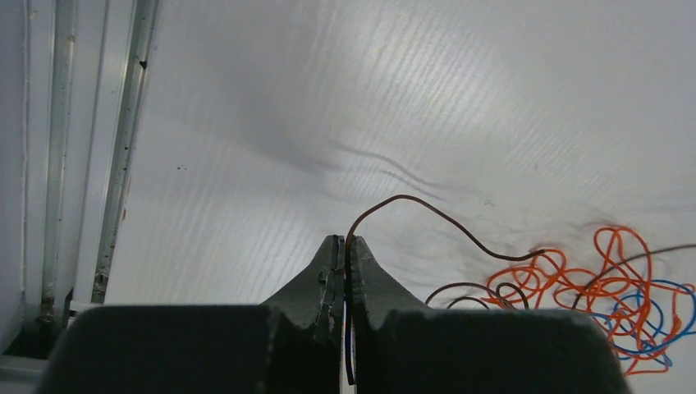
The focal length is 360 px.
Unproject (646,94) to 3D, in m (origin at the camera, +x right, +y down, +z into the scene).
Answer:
(0.134, -0.048, 0.160)

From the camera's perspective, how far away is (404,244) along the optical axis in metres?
0.197

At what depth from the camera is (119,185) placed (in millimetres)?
158

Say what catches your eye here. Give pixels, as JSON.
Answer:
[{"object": "hair-thin brown strand", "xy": [398, 197]}]

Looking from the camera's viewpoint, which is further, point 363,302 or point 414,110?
point 414,110

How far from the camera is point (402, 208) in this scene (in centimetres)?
18.2

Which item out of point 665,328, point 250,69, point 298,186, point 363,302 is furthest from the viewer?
point 665,328

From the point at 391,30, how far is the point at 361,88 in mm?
24

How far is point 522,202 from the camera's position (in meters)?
0.190

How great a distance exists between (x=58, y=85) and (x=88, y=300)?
4.81 inches

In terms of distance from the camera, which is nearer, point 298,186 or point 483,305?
point 298,186

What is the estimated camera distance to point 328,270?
101 millimetres

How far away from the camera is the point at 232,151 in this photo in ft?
0.505

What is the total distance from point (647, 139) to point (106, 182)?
0.257 m

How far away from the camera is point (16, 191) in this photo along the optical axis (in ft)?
0.505

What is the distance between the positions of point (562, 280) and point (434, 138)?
14.6cm

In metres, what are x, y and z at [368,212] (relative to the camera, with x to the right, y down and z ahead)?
(0.008, 0.006, 0.182)

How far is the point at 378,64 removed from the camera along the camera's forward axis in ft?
0.459
